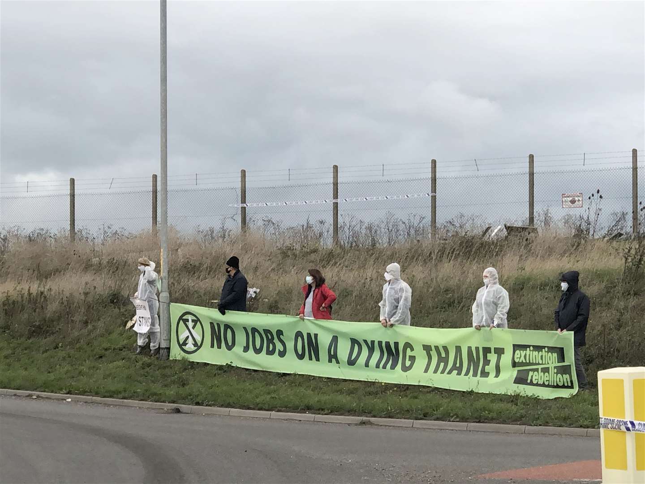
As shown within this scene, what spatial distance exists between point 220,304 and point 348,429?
5398 mm

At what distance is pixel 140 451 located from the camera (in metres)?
8.95

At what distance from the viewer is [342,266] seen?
20969 millimetres

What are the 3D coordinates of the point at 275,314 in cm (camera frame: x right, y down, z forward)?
(-95, 147, 1577)

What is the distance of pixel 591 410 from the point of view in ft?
36.6

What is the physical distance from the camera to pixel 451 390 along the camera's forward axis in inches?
506

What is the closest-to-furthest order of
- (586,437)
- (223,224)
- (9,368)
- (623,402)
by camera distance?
1. (623,402)
2. (586,437)
3. (9,368)
4. (223,224)

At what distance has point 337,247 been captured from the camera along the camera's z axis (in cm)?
2284

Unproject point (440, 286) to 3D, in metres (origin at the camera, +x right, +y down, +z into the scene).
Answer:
(2.78, 1.05, 18.30)

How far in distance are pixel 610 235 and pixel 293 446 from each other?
48.5 ft

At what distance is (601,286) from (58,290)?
536 inches

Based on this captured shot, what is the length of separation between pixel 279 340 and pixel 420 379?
9.64ft

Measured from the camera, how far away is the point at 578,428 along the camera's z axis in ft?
34.3

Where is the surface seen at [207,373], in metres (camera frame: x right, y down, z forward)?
(-2.20, 2.51, 14.82)

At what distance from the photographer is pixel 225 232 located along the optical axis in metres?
24.5

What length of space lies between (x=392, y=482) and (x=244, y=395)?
569 cm

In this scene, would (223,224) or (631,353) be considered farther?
(223,224)

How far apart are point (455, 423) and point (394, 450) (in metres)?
2.04

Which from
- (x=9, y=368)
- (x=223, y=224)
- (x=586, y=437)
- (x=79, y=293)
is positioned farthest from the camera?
(x=223, y=224)

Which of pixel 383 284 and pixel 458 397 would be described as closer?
pixel 458 397

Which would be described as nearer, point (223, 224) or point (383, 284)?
point (383, 284)

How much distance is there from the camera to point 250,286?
19.9 m

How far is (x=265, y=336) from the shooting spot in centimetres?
1480
